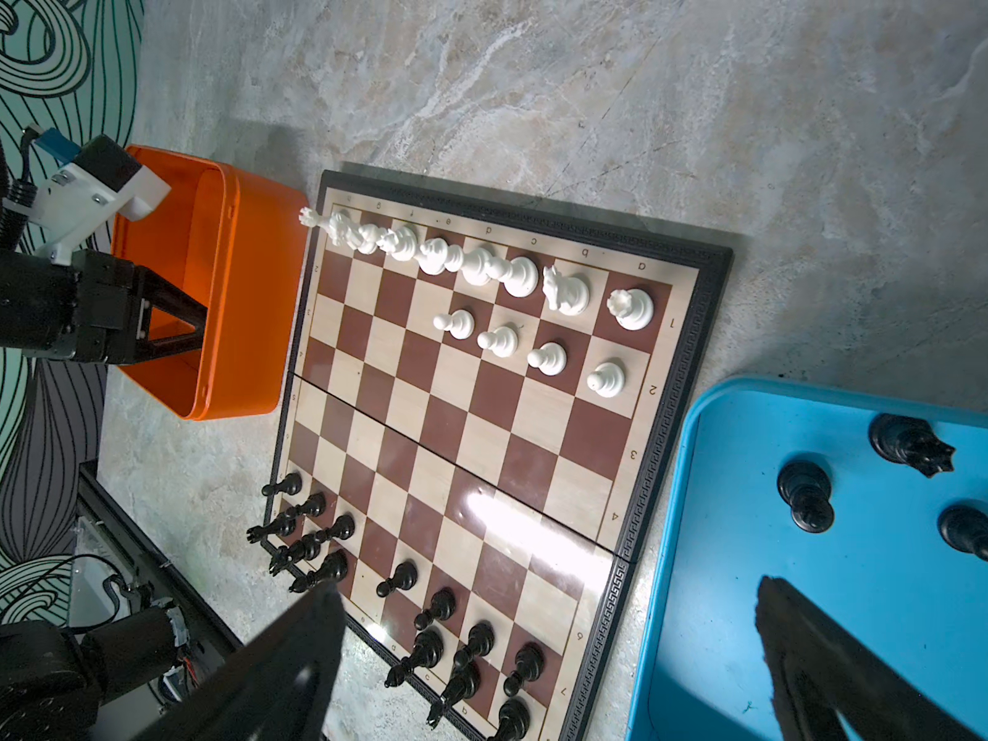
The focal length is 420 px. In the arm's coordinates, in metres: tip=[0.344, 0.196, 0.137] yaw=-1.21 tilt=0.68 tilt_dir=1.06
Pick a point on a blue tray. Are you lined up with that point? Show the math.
Blue tray: pixel (899, 640)
Going straight down, the gripper lands at: (654, 486)
Offset right in the picture ≈ 0.092 m
Offset up in the picture ≈ -0.051 m
Picture right, in the arm's axes = (cos(yaw), sin(yaw)) = (cos(-1.21), sin(-1.21)) = (0.353, -0.936)
Picture up, in the arm's axes = (-sin(yaw), cos(yaw)) = (0.936, 0.353)
Move = offset right × picture right + offset up × picture up = 0.092 × (0.353, -0.936) + (-0.051) × (0.936, 0.353) = (-0.015, -0.104) m
Goal = tip + move = (0.344, 0.196) + (-0.015, -0.104) = (0.329, 0.092) m
Distance to move = √((-0.015)² + (-0.104)²) = 0.105 m
Lined up (within 0.02 m)? 0.105 ≥ 0.02, so no
